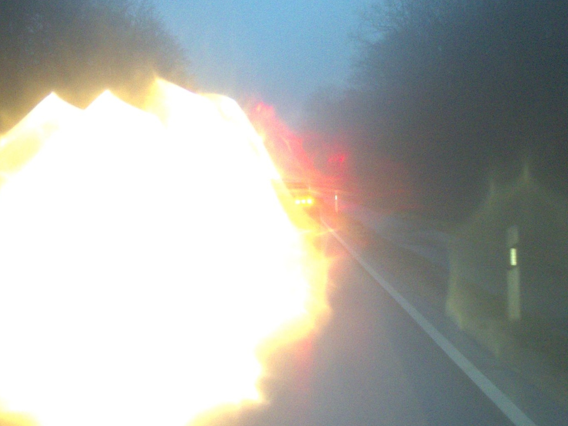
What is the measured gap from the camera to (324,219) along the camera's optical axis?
25094 mm

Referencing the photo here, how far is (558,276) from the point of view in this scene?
15.2m

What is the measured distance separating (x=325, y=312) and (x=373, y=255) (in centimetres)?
130

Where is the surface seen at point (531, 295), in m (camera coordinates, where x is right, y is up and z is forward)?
(2.66, -0.87, 15.29)

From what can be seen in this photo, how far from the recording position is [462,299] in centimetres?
1859

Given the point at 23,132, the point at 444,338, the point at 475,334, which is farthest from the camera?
the point at 23,132

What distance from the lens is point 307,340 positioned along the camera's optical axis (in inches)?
988

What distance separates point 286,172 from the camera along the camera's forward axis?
2510 cm

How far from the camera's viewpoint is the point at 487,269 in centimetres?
1547

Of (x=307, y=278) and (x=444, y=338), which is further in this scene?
(x=307, y=278)

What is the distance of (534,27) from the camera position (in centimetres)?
5469

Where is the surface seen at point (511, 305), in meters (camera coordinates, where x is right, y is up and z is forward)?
(2.46, -0.99, 15.42)

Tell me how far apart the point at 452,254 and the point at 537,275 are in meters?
0.94

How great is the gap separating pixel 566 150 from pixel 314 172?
74.0ft

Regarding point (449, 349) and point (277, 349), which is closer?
point (449, 349)

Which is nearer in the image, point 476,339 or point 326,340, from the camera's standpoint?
point 476,339

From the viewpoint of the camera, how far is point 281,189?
25163 millimetres

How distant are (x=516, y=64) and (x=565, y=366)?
4419 cm

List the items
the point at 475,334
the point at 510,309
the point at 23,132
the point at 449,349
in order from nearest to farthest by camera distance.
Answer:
the point at 449,349 → the point at 475,334 → the point at 510,309 → the point at 23,132

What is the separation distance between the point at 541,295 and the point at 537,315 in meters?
0.25

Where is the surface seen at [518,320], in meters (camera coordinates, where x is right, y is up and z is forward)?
(2.52, -1.15, 15.35)

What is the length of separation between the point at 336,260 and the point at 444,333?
1103 cm

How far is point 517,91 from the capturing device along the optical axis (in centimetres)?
5500
